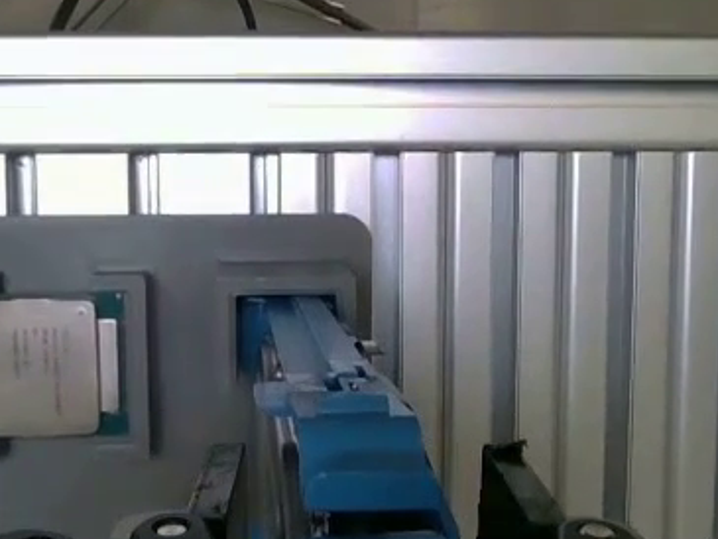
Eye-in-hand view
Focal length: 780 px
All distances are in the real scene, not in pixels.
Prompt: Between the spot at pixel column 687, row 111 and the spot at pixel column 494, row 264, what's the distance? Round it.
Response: About 0.08 metres.

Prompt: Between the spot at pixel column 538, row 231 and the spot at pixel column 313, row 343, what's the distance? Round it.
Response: About 0.11 metres.

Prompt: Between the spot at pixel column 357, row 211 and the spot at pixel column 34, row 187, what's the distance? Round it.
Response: About 0.11 metres.

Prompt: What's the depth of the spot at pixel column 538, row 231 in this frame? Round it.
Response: About 0.27 metres.

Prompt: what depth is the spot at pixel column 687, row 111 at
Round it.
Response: About 0.27 metres.

